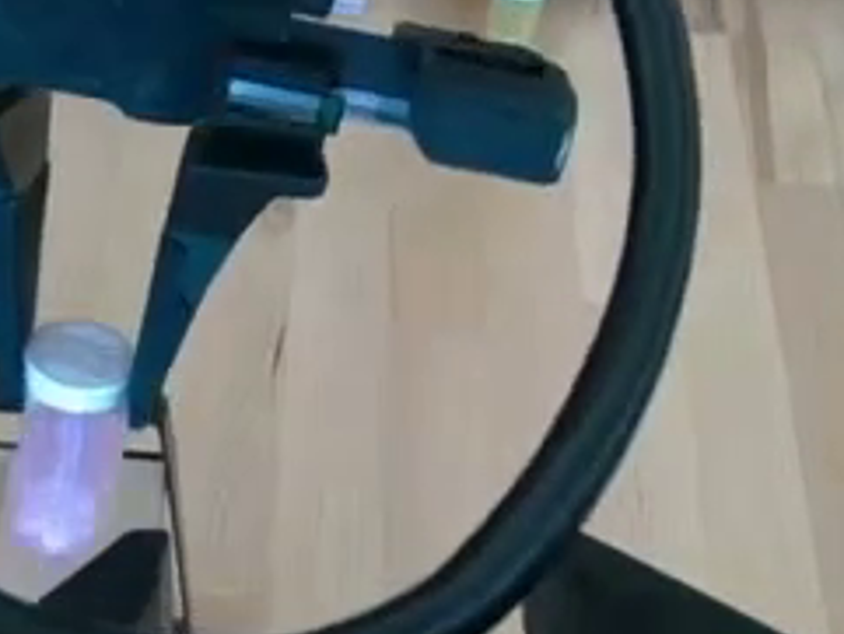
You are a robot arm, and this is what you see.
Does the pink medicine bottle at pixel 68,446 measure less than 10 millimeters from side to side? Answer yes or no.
No.
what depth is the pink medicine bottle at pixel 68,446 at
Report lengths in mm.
The camera is 273 millimeters from the pink medicine bottle at pixel 68,446.
